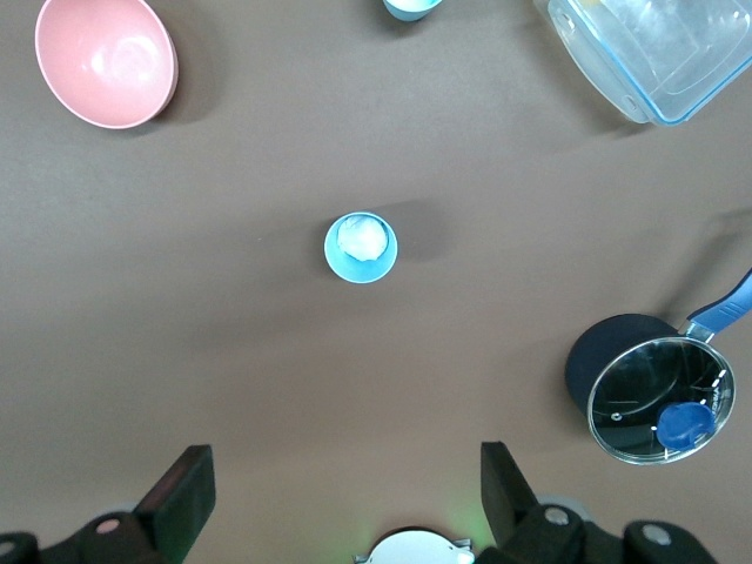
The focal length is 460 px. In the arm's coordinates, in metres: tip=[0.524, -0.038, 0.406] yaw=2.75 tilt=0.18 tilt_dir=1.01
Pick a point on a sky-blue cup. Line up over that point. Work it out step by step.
Sky-blue cup: pixel (356, 270)
Spot straight below the gripper: (376, 235)
Gap right in the image ~ -0.023 m
Gap up in the image ~ -0.041 m
Image right, in the arm's axes = (cos(yaw), sin(yaw)) = (cos(2.75), sin(2.75)) = (-0.924, 0.382)
Image up, in the arm's axes = (-sin(yaw), cos(yaw)) = (-0.382, -0.924)
Move = gap right * image right + gap up * image up = -0.023 * (-0.924, 0.382) + (-0.041) * (-0.382, -0.924) = (0.037, 0.029) m
Goal = tip + move = (0.524, -0.038) + (0.037, 0.029) = (0.561, -0.009) m
Length of the move = sqrt(0.037**2 + 0.029**2) = 0.047 m
Lined up before moving (within 0.02 m)? 0.047 >= 0.02, so no
